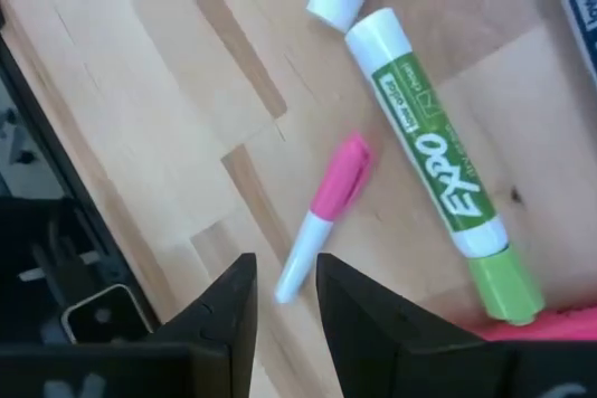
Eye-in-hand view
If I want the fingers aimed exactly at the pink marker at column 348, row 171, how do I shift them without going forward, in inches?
1.1 inches right, 0.6 inches up.
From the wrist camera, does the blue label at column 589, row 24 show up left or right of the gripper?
Right.
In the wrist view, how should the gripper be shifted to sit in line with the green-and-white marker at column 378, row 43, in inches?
1.3 inches right, 2.5 inches up.
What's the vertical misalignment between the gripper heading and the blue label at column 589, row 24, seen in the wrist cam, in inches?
2.7 inches up.
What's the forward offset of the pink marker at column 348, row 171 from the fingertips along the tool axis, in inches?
1.8 inches.
